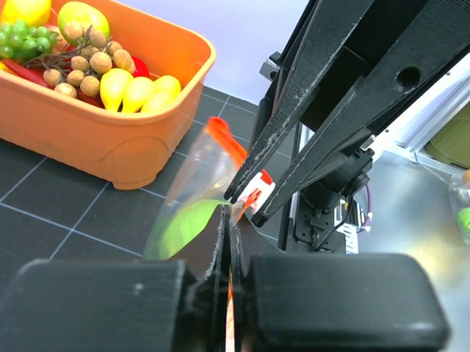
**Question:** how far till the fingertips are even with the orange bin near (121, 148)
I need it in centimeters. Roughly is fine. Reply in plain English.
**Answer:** The forward distance from the fingertips along the approach axis to the orange bin near (121, 148) is 18 cm.

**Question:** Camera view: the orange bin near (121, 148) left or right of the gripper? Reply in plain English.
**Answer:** Measured against the claw, the orange bin near (121, 148) lies left.

